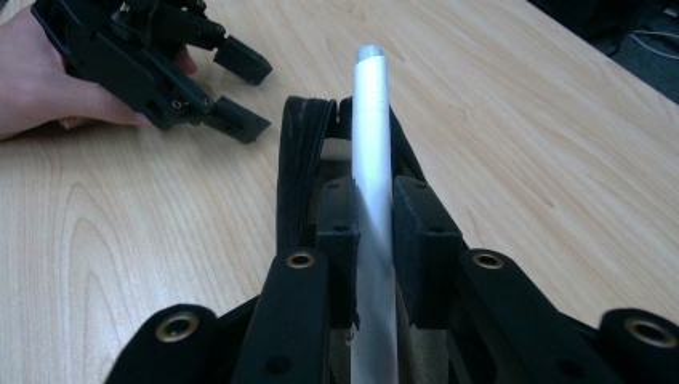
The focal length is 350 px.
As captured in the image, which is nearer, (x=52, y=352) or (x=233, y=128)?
(x=52, y=352)

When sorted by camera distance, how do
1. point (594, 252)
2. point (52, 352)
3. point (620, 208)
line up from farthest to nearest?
point (620, 208), point (594, 252), point (52, 352)

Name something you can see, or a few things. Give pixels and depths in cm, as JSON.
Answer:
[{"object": "silvery-white pen", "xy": [369, 120], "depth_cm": 12.1}, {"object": "pouch", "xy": [300, 168], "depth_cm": 15.9}]

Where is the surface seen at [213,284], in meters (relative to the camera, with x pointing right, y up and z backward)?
(-0.071, -0.053, -0.198)

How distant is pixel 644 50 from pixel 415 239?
1.912 metres

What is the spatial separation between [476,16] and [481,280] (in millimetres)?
385

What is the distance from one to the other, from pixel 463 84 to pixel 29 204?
0.335 metres

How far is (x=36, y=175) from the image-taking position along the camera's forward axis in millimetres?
229

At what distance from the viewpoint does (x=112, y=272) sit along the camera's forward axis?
0.198m

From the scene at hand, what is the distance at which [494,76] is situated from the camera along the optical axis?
12.50 inches

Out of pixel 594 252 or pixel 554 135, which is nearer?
pixel 594 252

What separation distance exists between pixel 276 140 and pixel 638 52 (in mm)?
1791

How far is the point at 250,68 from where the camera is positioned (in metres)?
0.275

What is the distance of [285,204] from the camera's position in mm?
154

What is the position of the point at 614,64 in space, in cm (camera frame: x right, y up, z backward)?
(27.0, 12.5, -33.9)

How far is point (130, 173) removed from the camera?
23.5cm

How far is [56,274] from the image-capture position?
195 mm

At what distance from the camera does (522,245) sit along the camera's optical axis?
0.225m
